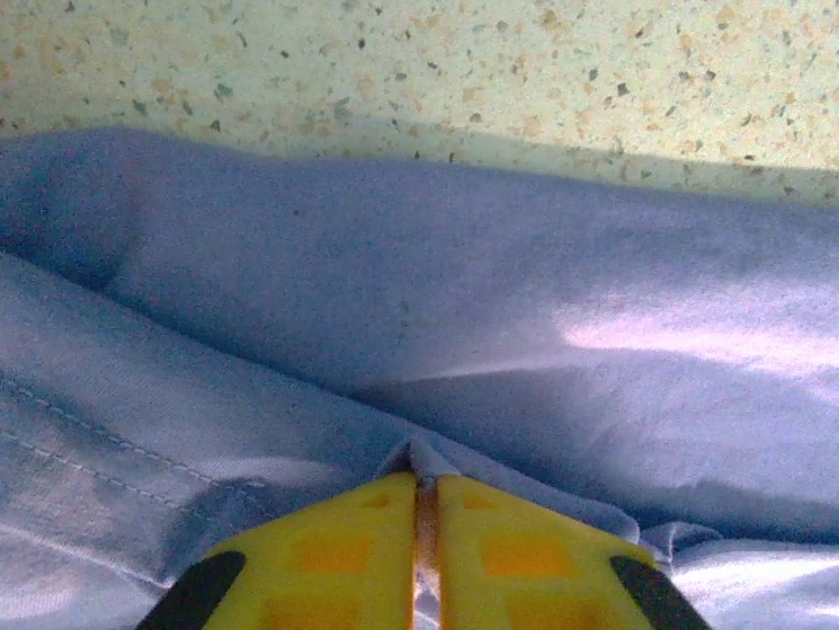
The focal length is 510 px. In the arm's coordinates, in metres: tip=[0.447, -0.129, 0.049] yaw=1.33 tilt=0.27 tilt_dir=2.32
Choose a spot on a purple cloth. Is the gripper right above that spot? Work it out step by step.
Purple cloth: at (393, 328)
Where the gripper would land: (418, 469)
Error right in the image ~ -0.003 m
Error up in the image ~ 0.026 m
Image right, in the arm's axes = (cos(yaw), sin(yaw)) = (cos(1.33), sin(1.33)) = (0.238, 0.971)
Image up, in the arm's axes = (-sin(yaw), cos(yaw)) = (-0.971, 0.238)
Move = error right * image right + error up * image up = -0.003 * (0.238, 0.971) + 0.026 * (-0.971, 0.238) = (-0.026, 0.003) m
New position = tip + move = (0.447, -0.129) + (-0.026, 0.003) = (0.421, -0.126) m
Length of the move = sqrt((-0.026)**2 + 0.003**2) = 0.026 m
Lined up (within 0.02 m)? 0.026 >= 0.02, so no
